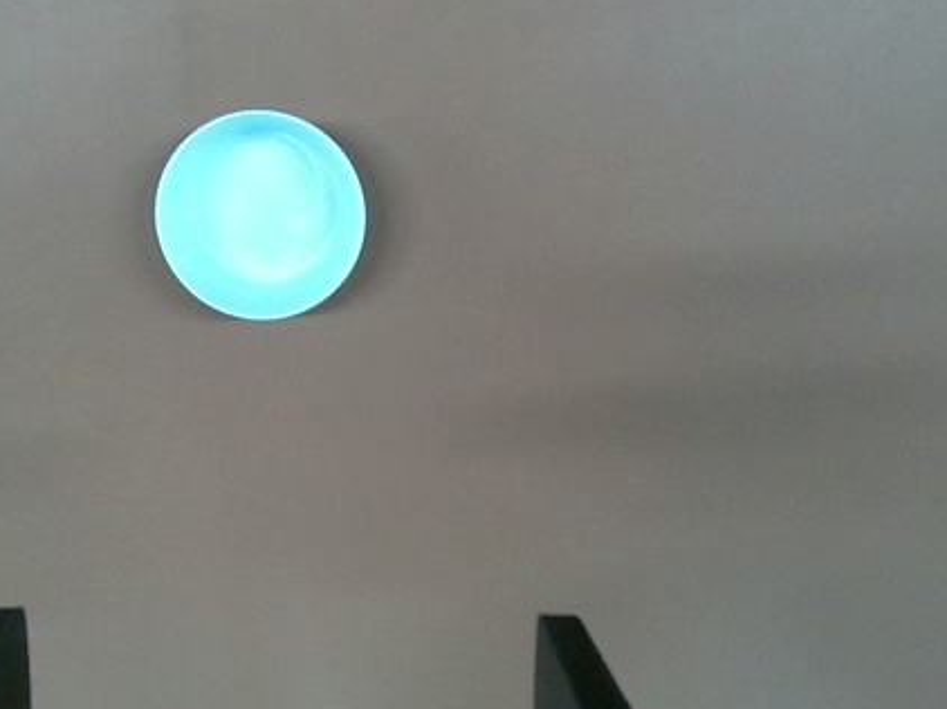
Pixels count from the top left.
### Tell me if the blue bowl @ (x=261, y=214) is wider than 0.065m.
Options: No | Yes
Yes

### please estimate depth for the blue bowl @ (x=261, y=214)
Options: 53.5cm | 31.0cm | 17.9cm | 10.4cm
53.5cm

